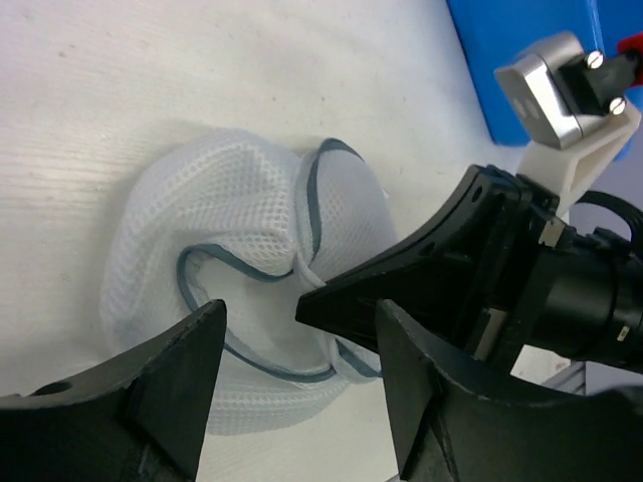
The photo places the spot at (470, 146) at a depth of 42.8 cm.
The spot at (522, 185) appears at a camera distance of 16.4 cm.
The depth of the spot at (208, 328) is 12.6 cm.
Weighing the spot at (208, 403) against the spot at (86, 50) for camera distance, the nearer is the spot at (208, 403).
The camera is separated from the spot at (131, 61) by 19.6 cm.
The spot at (598, 40) has a depth from the camera of 32.9 cm.
